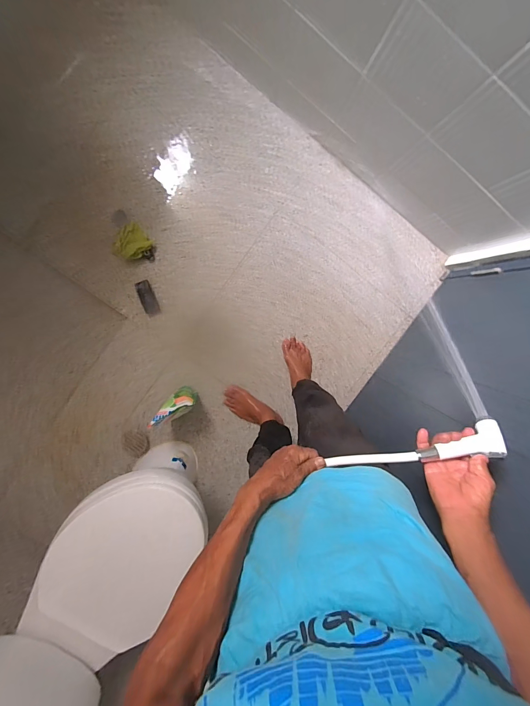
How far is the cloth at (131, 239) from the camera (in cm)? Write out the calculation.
Opposite edges: (113, 246), (154, 246)
Real span ≈ 13.6 cm
Apparent span = 154 - 113 = 41 px
Focal length ≈ 320 px
Distance from the camera = focal length · real span / apparent span = 320 · 13.6 / 41 = 106.1 cm
